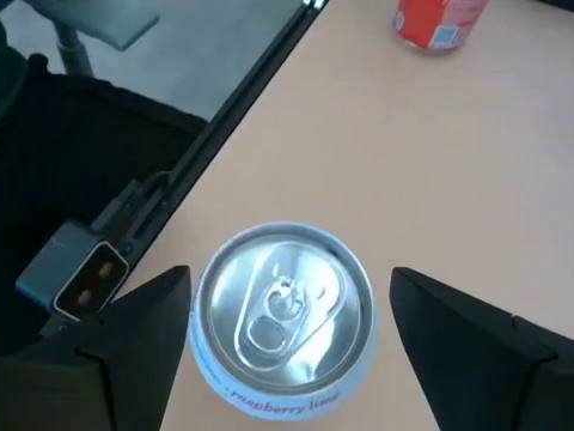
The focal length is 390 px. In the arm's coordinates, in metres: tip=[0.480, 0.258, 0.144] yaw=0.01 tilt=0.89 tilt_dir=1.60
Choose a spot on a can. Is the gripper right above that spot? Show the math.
Can: at (434, 22)
Spot straight below the gripper: (280, 367)
Error right in the image ≈ 0.130 m
Error up in the image ≈ 0.256 m
Image right, in the arm's axes = (cos(yaw), sin(yaw)) = (cos(0.01), sin(0.01)) = (1.000, 0.010)
Image up, in the arm's axes = (-sin(yaw), cos(yaw)) = (-0.010, 1.000)
Move = error right · image right + error up · image up = 0.130 · (1.000, 0.010) + 0.256 · (-0.010, 1.000) = (0.127, 0.257) m
Goal = tip + move = (0.480, 0.258) + (0.127, 0.257) = (0.607, 0.515) m
Distance to move = √(0.127² + 0.257²) = 0.287 m
Lined up (within 0.02 m)? 0.287 ≥ 0.02, so no
